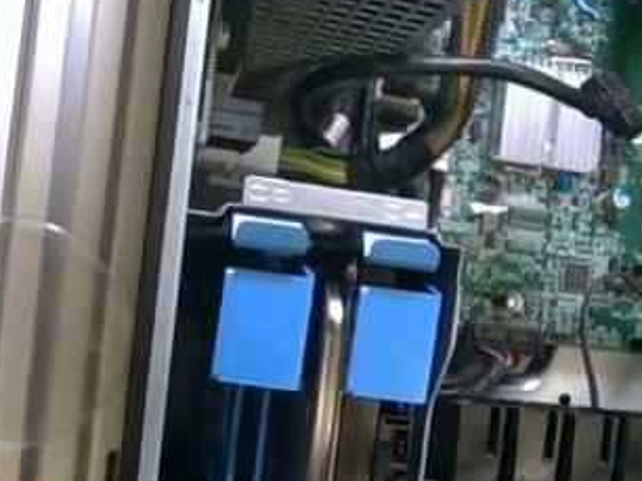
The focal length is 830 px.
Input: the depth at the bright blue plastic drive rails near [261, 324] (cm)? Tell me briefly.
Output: Somewhere near 18.7 cm.
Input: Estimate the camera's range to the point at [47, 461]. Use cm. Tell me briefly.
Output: Depth: 32.7 cm.
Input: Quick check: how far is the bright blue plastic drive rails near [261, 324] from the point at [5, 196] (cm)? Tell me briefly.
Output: About 18.7 cm, straight-line.
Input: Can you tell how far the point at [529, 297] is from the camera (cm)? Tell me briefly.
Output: Maybe 35.2 cm.
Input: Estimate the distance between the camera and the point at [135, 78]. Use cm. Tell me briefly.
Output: Approximately 34.7 cm.
